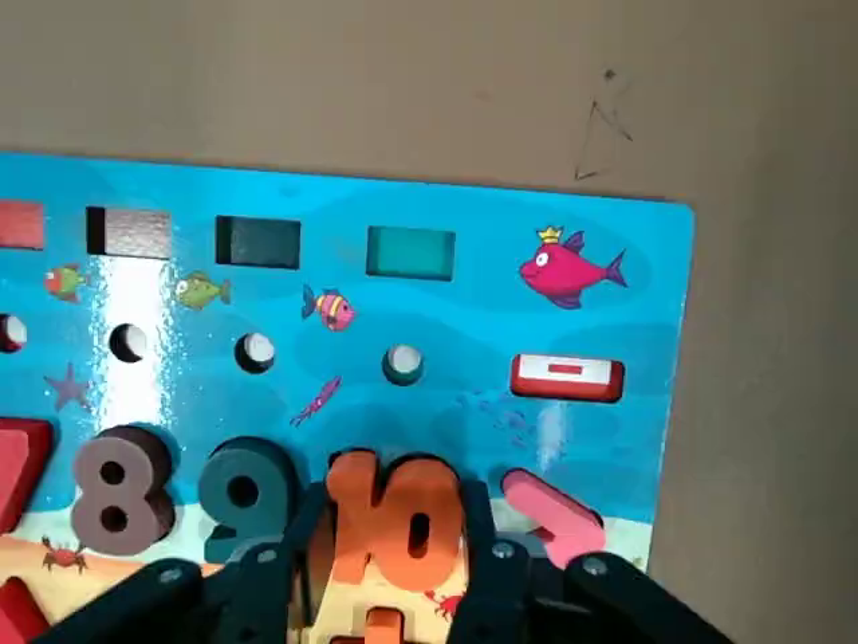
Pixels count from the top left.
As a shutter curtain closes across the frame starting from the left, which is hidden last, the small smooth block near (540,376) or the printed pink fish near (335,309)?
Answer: the small smooth block
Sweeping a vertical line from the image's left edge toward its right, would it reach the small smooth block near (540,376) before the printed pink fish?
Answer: no
